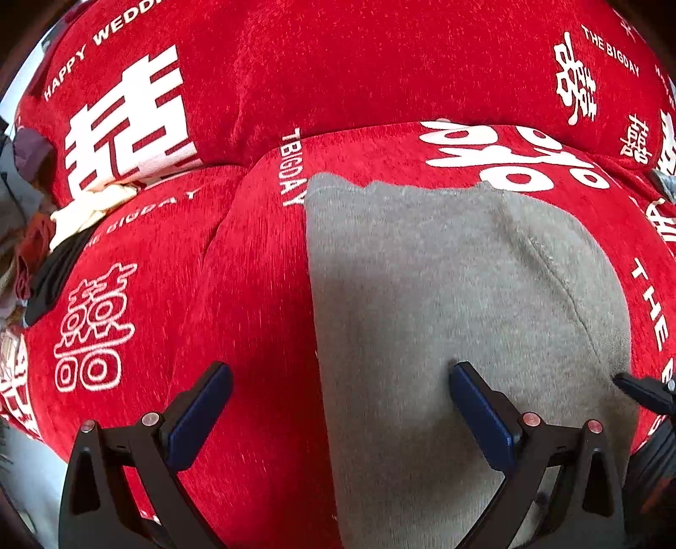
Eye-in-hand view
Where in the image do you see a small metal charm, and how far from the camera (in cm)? Not in frame
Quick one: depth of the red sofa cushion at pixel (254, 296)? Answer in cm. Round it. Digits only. 20
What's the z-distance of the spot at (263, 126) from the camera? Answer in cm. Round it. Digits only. 34
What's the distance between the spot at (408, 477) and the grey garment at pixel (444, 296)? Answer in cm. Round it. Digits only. 9
